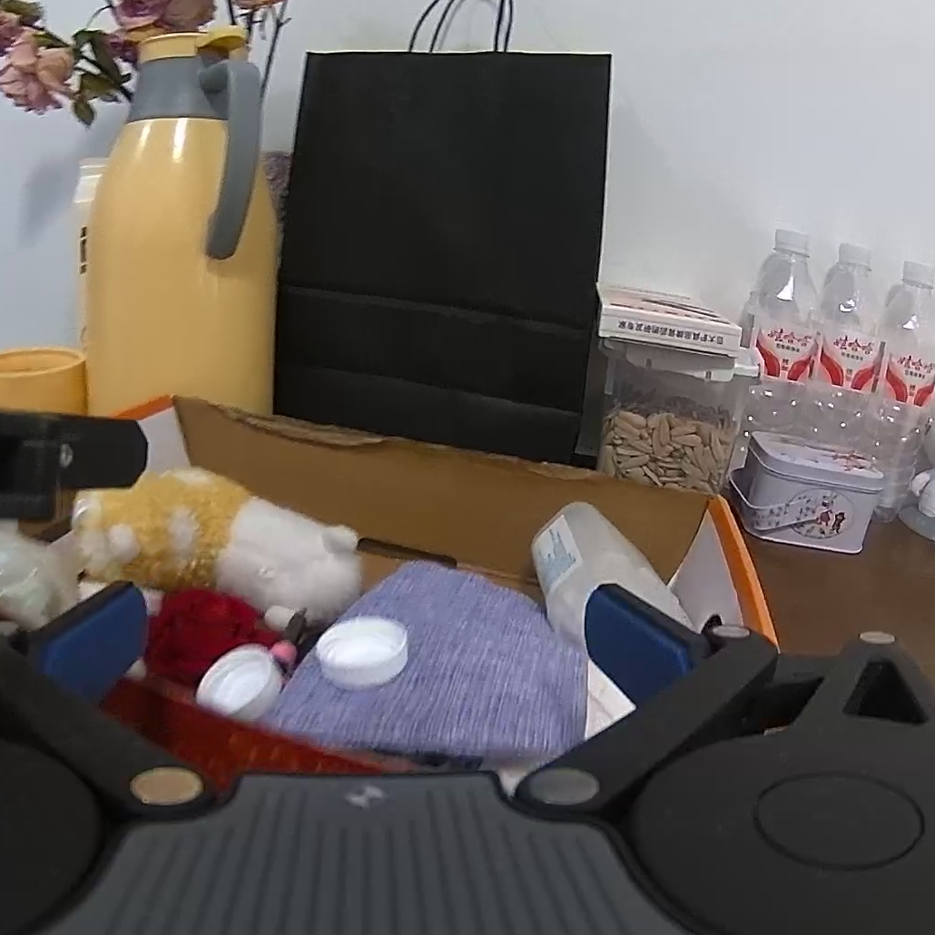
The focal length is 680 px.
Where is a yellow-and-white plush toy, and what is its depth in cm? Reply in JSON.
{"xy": [182, 529], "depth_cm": 27.8}
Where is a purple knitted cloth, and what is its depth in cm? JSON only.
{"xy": [490, 681], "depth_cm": 19.5}
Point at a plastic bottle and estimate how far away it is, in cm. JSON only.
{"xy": [848, 358], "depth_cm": 44.7}
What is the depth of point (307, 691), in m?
0.21
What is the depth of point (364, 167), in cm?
50.1
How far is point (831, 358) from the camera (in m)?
0.45
